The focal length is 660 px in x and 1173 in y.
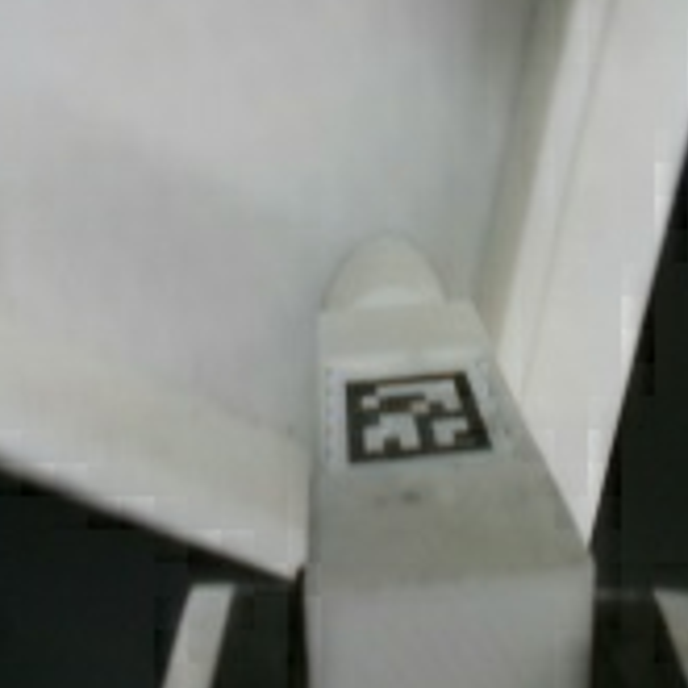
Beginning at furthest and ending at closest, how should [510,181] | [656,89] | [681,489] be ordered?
[681,489], [510,181], [656,89]

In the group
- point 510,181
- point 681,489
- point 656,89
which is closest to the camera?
point 656,89

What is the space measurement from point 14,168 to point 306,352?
0.233 feet

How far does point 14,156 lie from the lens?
0.158 meters

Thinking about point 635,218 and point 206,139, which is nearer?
point 635,218

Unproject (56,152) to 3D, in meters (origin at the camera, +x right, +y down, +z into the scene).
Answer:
(-0.066, -0.025, 0.157)

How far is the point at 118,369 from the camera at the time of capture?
16.4cm

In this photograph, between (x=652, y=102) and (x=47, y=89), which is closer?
(x=652, y=102)

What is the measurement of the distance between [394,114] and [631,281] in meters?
0.057

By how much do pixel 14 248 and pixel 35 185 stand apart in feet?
0.034

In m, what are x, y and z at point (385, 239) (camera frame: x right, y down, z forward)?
(0.010, -0.014, 0.159)

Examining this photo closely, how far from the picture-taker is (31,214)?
0.526ft

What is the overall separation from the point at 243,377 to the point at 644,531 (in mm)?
108

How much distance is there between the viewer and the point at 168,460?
0.487 ft

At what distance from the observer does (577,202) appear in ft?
0.423

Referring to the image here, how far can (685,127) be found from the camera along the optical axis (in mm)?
125

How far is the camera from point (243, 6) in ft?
0.493

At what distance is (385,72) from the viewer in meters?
0.152

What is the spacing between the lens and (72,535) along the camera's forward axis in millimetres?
177

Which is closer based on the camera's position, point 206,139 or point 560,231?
point 560,231

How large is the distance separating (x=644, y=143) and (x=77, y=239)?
12.7 centimetres

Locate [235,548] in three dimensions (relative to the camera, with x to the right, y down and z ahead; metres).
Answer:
(-0.023, 0.025, 0.147)

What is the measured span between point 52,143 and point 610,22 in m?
0.124
